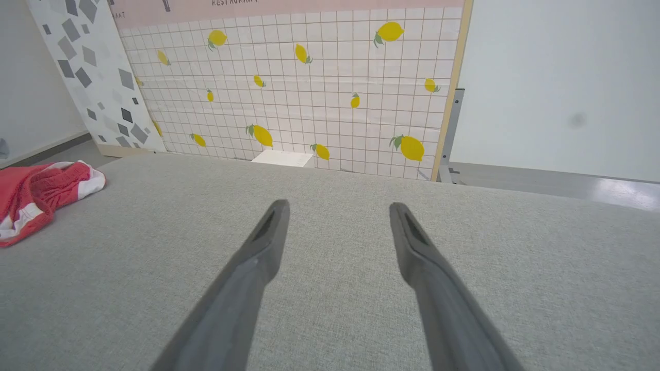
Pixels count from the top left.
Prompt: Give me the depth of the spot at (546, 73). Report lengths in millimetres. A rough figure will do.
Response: 802 millimetres

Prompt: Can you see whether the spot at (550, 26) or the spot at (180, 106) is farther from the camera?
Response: the spot at (180, 106)

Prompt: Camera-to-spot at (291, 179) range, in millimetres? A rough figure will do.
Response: 428 millimetres

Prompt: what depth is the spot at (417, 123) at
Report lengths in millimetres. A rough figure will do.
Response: 831 millimetres

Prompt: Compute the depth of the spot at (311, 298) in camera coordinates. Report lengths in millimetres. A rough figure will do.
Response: 234 millimetres

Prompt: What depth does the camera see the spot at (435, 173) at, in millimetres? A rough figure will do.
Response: 896 millimetres

